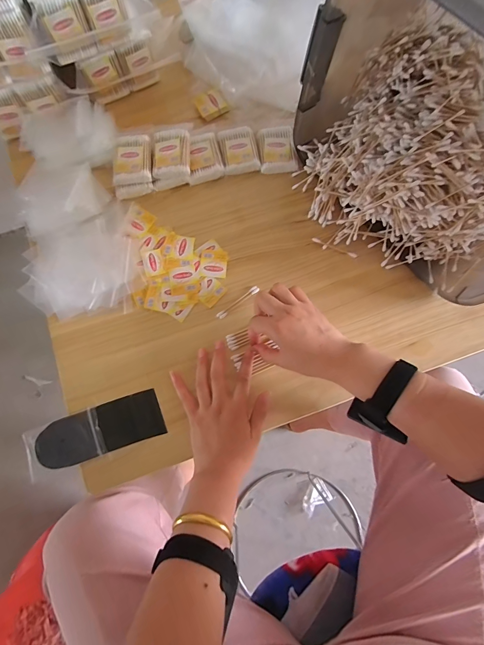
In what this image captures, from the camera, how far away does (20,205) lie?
475 mm

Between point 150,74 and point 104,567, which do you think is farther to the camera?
point 150,74

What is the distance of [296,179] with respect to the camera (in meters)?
0.507

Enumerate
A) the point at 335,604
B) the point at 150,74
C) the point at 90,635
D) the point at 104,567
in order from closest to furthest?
the point at 90,635 → the point at 104,567 → the point at 335,604 → the point at 150,74

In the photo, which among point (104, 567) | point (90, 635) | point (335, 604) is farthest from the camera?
point (335, 604)

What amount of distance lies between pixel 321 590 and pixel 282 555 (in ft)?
1.561

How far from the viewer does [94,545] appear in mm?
391

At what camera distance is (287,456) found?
0.903 m

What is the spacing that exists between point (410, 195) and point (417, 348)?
209mm

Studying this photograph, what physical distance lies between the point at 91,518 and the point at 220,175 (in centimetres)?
51.5

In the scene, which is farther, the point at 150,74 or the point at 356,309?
the point at 150,74

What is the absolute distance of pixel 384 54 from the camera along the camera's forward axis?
0.421 meters

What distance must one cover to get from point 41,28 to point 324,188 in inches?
17.07

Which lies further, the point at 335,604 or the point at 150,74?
the point at 150,74

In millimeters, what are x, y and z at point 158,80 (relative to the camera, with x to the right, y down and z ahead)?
(-143, -414, 546)

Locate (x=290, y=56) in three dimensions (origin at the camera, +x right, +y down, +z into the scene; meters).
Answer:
(0.084, -0.455, 0.545)

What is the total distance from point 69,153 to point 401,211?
0.499 meters

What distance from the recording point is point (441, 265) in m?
0.456

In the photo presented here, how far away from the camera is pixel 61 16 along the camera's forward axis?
1.358ft

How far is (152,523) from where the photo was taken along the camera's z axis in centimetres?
44.5

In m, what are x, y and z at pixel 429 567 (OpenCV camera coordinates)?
(0.225, 0.294, 0.383)

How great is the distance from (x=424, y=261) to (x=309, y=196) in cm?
19.4

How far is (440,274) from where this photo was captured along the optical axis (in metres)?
0.454
